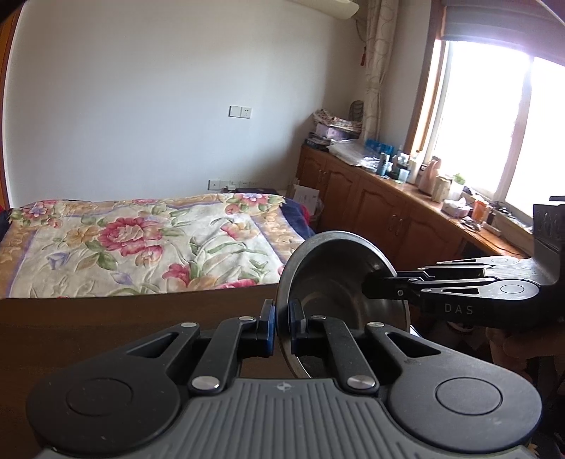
* **the surface at [263, 90] distance to camera:** 5.8 feet
* **the surface at [80, 226] distance to camera:** 2.8 feet
* **the surface at [247, 72] distance to camera:** 5.4 feet
* **the steel bowl @ [328, 279] distance to camera:** 0.7 feet
* **the surface at [302, 188] distance to camera:** 6.8 feet
* **the surface at [467, 319] distance to camera:** 0.4 feet
* **the surface at [203, 105] vs the surface at [152, 207] depth delta:** 1.7 feet
* **the steel bowl @ [328, 279]–the surface at [152, 207] distance:** 3.8 feet
